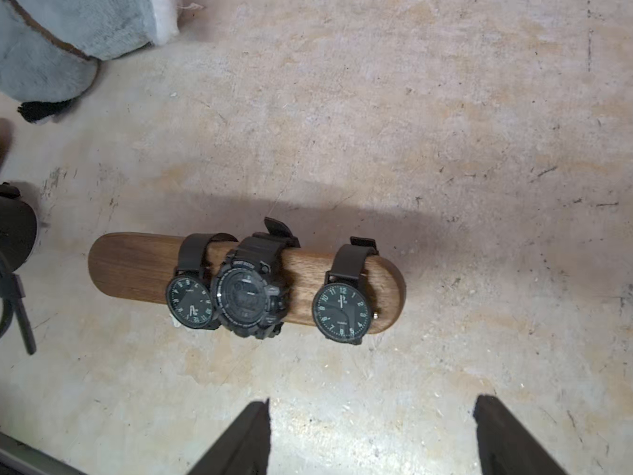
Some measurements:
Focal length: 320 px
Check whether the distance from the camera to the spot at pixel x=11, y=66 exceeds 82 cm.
No.
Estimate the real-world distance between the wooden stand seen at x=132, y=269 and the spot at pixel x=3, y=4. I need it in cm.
~32.1 cm.
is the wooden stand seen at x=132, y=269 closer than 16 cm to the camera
No.
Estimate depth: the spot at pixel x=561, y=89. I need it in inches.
~10.4 in.
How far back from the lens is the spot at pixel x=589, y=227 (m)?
~0.235 m.
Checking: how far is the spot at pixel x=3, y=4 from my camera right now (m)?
~0.388 m.
